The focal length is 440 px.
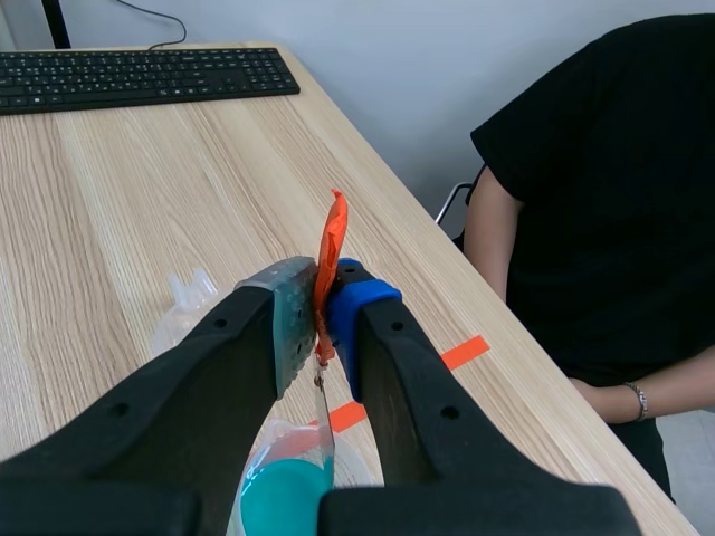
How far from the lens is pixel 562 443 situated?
0.451 metres

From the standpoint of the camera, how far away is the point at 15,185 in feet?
1.569

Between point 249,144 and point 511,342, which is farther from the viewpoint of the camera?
point 249,144

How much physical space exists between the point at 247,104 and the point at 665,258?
627 millimetres

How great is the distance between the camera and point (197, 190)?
0.541 m

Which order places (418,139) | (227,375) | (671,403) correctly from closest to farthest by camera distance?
(227,375), (671,403), (418,139)

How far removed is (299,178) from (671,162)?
0.463m

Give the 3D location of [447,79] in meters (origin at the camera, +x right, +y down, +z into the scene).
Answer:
(0.155, -0.348, 0.813)

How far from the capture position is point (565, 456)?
0.443 meters

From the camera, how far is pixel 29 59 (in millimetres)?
581

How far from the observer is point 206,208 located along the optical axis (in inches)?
20.75

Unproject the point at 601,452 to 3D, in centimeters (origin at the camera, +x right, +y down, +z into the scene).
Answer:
(25.1, 19.8, 45.6)

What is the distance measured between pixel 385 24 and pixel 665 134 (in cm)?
48.4

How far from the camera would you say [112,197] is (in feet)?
1.647

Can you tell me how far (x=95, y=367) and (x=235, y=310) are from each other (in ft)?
1.209

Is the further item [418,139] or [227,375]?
[418,139]

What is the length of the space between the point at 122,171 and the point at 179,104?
6.35 inches

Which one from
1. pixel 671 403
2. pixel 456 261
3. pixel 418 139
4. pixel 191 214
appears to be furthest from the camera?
pixel 418 139

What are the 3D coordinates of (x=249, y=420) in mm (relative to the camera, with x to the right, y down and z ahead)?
(-25, 34, 95)

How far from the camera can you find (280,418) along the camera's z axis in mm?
395

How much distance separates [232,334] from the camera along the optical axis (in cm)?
8.4

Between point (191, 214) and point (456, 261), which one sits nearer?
point (191, 214)

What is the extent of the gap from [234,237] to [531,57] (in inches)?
23.86
